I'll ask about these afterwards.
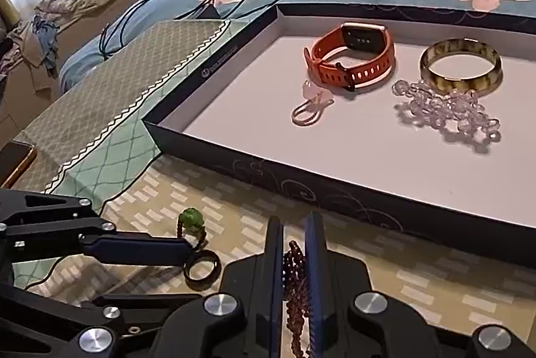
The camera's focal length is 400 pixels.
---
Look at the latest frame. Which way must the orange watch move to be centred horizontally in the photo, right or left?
left

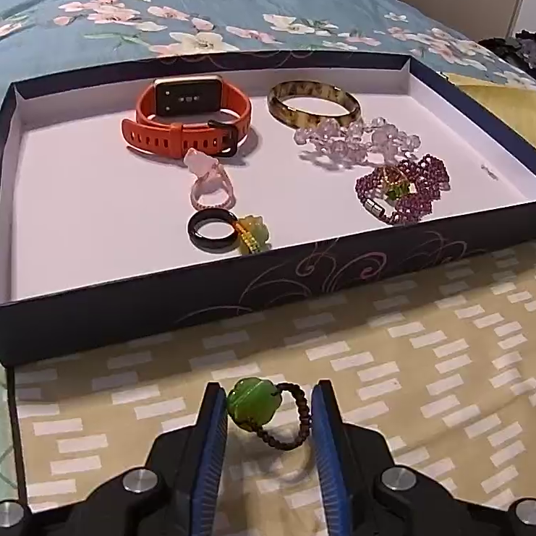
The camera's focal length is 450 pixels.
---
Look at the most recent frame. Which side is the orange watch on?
left

